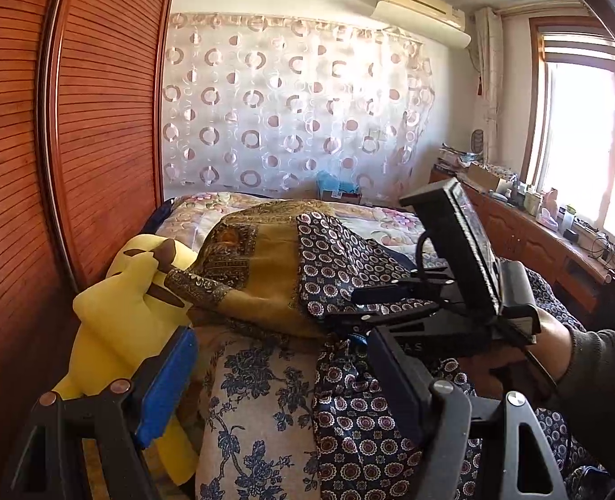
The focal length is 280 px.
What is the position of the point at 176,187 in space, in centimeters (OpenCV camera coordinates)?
(-102.5, -51.1, 199.6)

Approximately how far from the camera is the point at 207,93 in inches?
67.46

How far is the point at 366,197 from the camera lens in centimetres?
218.8

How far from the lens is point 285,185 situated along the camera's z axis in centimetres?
209.3

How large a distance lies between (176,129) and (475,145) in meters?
2.444

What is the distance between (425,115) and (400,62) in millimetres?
480

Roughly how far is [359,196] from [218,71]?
1.395 m

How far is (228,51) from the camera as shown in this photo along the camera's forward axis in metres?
1.581

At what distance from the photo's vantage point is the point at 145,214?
3.260 feet

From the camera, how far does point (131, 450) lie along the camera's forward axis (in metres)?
0.042

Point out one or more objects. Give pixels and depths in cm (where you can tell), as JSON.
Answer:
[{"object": "circle-patterned curtain", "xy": [288, 117], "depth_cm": 187.4}, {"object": "slatted wooden wardrobe doors", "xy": [19, 184]}, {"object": "floral sheet", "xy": [262, 426], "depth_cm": 19.1}, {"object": "yellow plush toy", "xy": [127, 310], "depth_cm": 33.8}]

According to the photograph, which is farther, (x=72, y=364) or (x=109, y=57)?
(x=109, y=57)

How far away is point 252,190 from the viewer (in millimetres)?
2077

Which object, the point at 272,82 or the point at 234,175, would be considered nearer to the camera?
the point at 272,82

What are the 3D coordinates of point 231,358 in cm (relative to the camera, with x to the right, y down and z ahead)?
(-7.3, 10.5, 24.7)

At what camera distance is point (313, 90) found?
5.916 ft

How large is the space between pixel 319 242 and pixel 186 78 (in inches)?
79.25

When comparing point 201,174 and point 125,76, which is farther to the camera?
point 201,174
